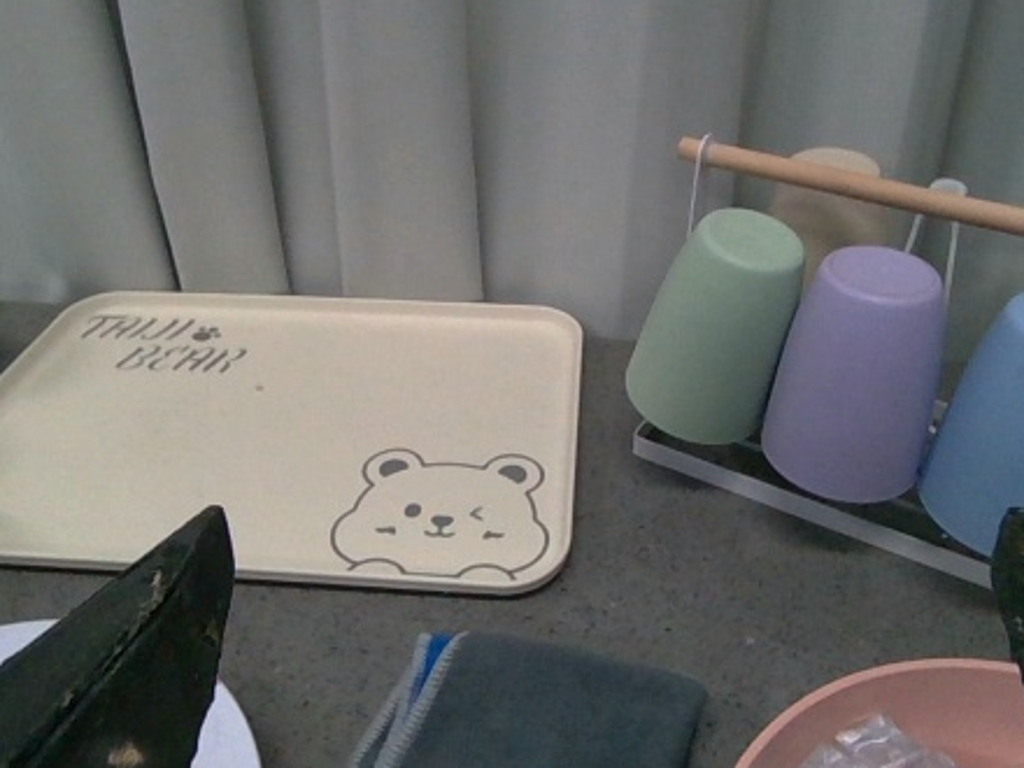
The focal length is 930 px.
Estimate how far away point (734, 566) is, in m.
0.479
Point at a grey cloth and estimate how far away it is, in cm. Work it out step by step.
Pixel: (513, 752)
Edges: (357, 751), (690, 751)
Span in pixels = 690 - 357 = 333 px
True span ≈ 13.6 cm
Distance from the camera = focal length × true span / span in pixels = 930 × 13.6 / 333 = 38.0 cm
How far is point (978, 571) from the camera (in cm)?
46.4
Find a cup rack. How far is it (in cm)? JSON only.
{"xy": [897, 527], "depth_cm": 48.0}
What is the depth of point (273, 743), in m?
0.390
